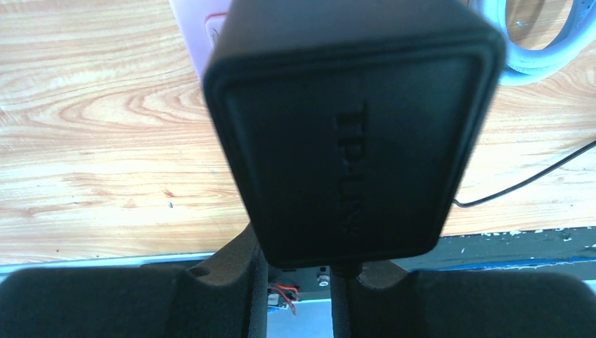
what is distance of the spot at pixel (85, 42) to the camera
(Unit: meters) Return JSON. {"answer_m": 0.151}
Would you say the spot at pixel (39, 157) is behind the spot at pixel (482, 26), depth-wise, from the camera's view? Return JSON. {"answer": true}
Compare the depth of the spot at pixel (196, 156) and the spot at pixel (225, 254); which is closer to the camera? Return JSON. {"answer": "spot at pixel (225, 254)"}
